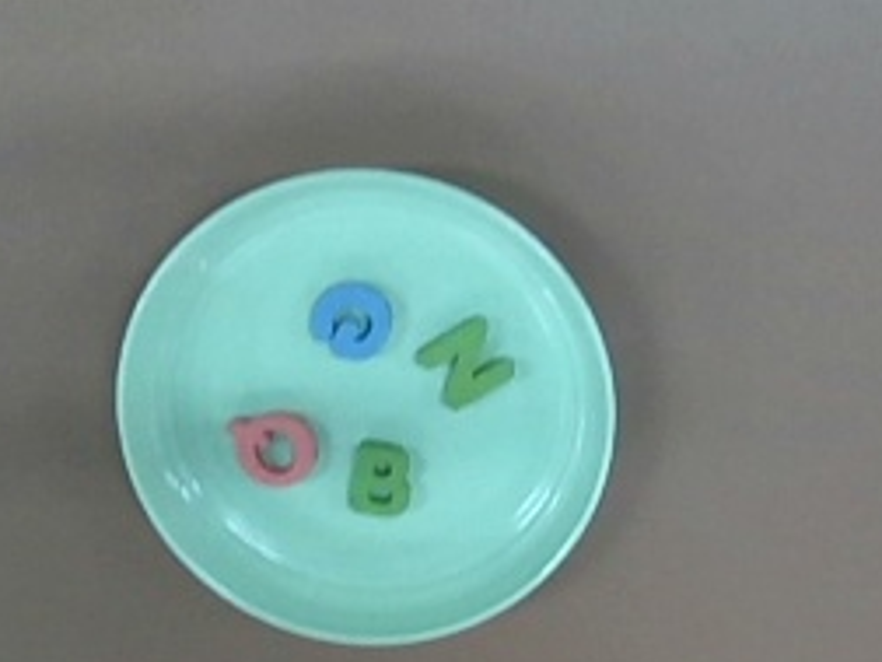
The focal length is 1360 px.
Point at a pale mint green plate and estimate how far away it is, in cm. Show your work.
Location: (495, 485)
Edges: (120, 406), (614, 406)
Size in the image = 614 − 120 = 494 px
Actual size ≈ 19.7 cm
Distance from the camera = focal length × actual size / size in the image = 1360 × 19.7 / 494 = 54.2 cm
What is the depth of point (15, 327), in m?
0.553
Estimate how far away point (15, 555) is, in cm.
58.4
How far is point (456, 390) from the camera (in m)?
0.558
